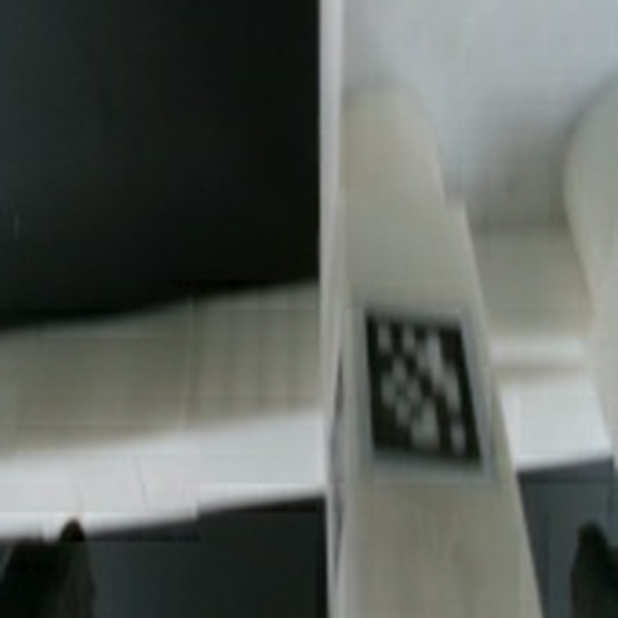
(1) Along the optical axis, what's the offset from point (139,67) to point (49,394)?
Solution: about 2.7 cm
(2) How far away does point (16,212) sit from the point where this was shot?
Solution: about 17.1 cm
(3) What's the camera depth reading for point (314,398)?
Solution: about 16.9 cm
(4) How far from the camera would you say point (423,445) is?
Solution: about 11.1 cm
